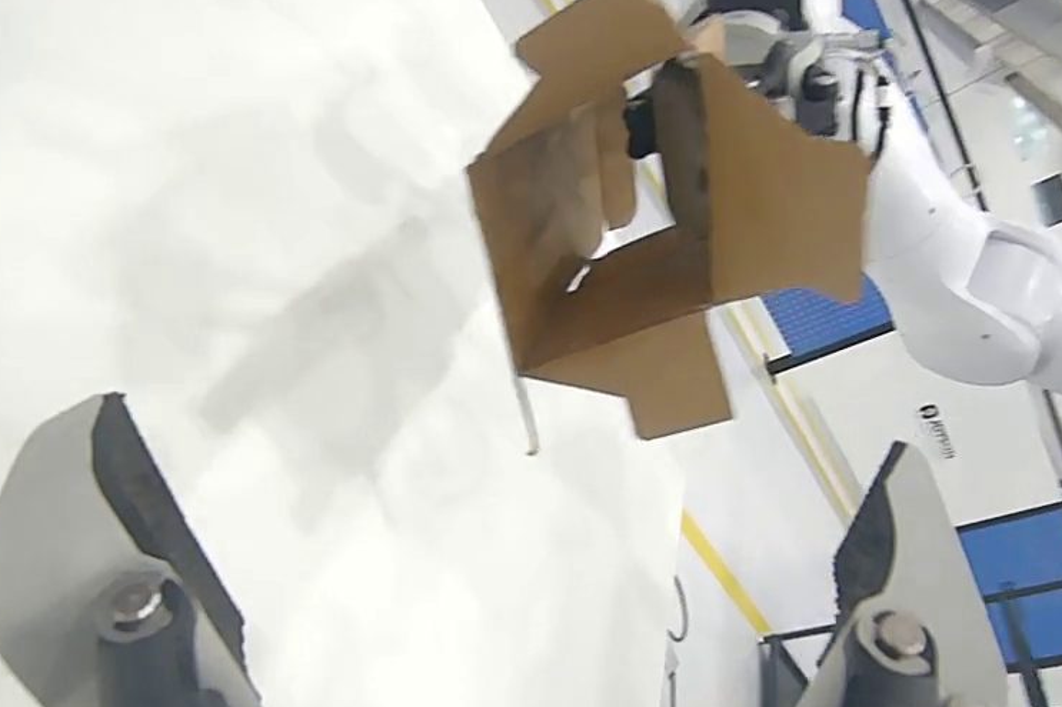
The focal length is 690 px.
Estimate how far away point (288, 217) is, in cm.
34.1
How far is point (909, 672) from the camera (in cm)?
7.7
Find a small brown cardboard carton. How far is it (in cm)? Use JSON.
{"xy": [766, 200], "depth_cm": 18.6}
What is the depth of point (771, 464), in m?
3.050
